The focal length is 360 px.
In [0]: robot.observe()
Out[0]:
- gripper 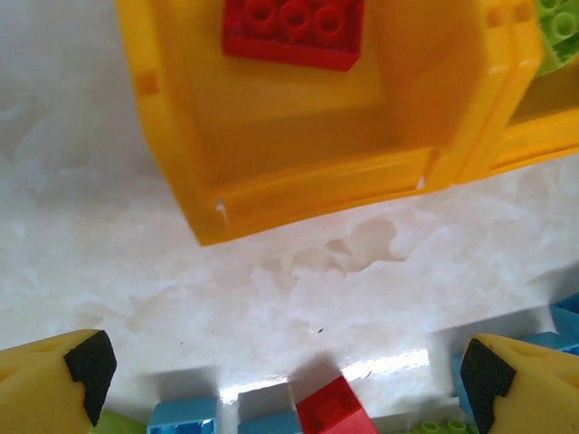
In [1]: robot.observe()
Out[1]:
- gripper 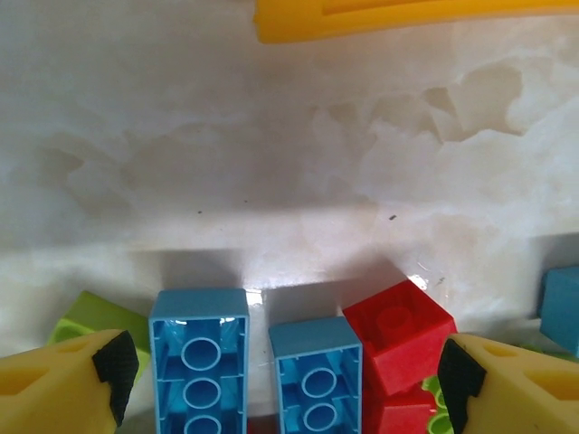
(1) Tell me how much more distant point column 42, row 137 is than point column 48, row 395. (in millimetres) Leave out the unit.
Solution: 51
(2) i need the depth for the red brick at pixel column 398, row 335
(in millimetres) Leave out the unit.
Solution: 124
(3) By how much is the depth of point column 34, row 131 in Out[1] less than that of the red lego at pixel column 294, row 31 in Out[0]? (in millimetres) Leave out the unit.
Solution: 49
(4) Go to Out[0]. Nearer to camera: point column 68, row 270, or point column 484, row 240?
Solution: point column 68, row 270
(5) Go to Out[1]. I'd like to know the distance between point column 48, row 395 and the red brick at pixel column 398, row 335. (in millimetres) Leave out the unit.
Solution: 103
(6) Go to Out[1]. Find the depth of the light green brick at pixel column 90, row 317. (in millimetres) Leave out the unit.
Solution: 120
